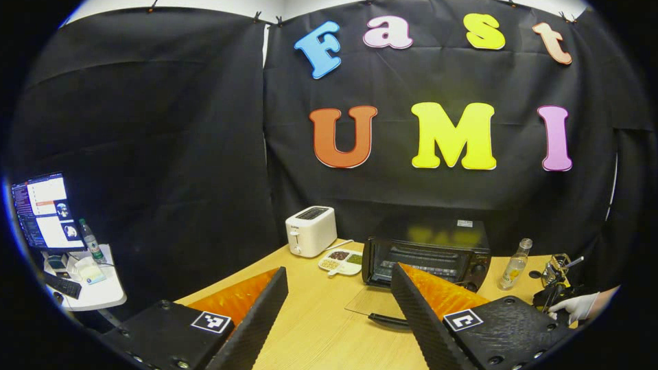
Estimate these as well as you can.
Question: ok so the spot at [289, 122] and the electric oven at [429, 261], which one is further away from the camera in this shot
Answer: spot at [289, 122]

Question: ok so the spot at [300, 38] and the spot at [160, 176], which one is further away from the camera in this shot
Answer: spot at [300, 38]

Question: ok so the spot at [438, 22] and the spot at [304, 71], which one is further away from the camera in this shot
Answer: spot at [304, 71]

Question: How far is the spot at [377, 209] from me, looking through this camera? Measure in millimetres. Just the number.
Answer: 863

Question: What is the distance between the camera and the spot at [195, 47]? Measure in millimetres. Just the number.
Answer: 647

Question: How much distance lies between the electric oven at [429, 261] and the spot at [304, 71], point to point? Measure in millimetres. Just the number.
Answer: 1039

